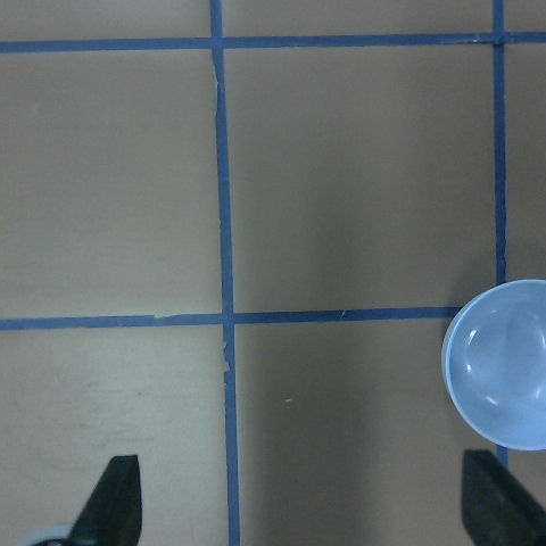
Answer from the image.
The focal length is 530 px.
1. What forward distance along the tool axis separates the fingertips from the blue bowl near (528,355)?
30.3cm
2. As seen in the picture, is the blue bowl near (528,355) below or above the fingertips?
above
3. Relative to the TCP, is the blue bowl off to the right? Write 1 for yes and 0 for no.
1
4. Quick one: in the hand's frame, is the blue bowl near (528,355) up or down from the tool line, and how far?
4.8cm down
